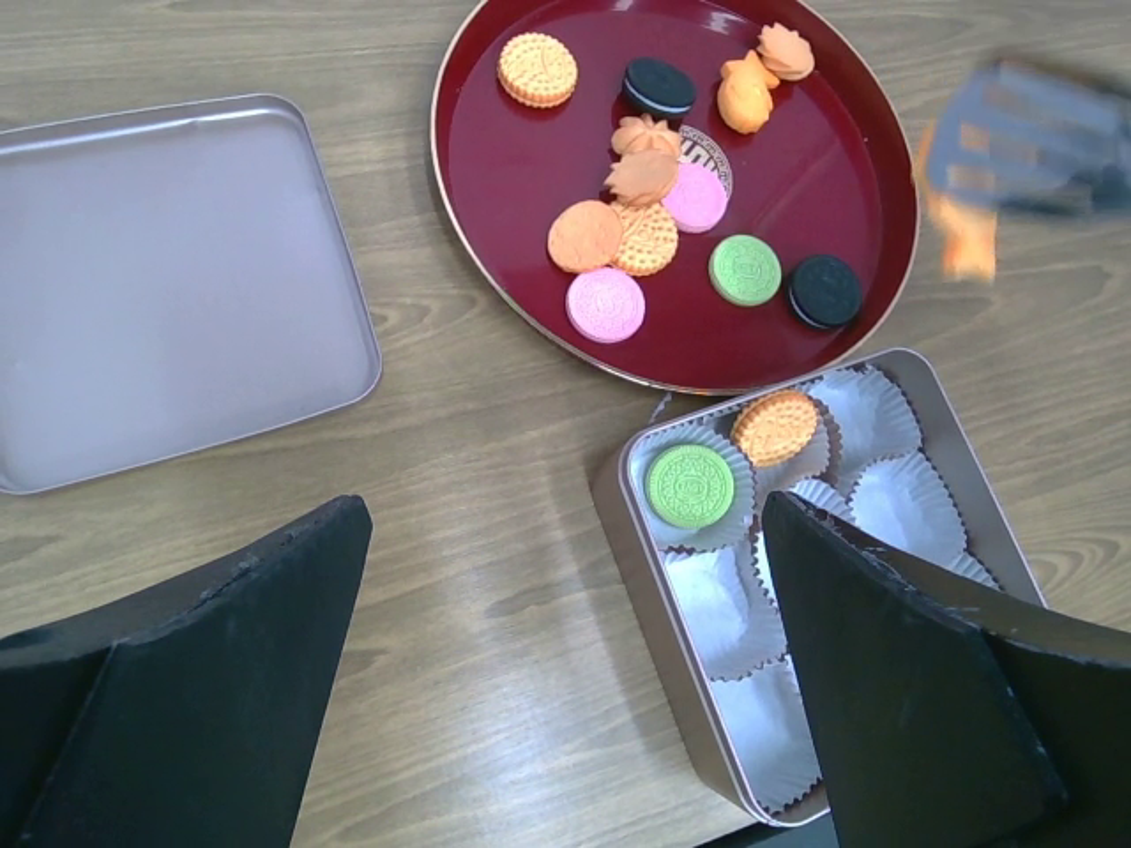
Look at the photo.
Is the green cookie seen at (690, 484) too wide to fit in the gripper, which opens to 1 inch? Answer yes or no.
Yes.

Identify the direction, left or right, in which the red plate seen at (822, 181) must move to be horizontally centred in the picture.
Left.

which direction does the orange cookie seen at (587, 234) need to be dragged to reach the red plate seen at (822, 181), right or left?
Right.

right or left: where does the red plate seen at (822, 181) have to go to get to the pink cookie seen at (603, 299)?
Left.

